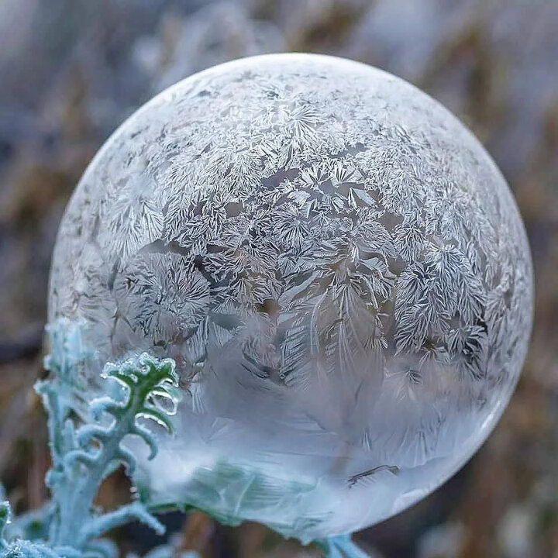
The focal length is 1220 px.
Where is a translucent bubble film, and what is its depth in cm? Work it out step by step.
Pixel: (301, 291)
Opposite edges: (157, 97), (440, 480)
Size in pixels = √((440 - 157)² + (480 - 97)²) = 476 px
Physical size ≈ 7.3 cm
Depth = focal length × physical size / size in pixels = 1220 × 7.3 / 476 = 18.7 cm
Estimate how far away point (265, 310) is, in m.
0.179
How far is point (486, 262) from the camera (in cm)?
19.2
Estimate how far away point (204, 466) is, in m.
0.192
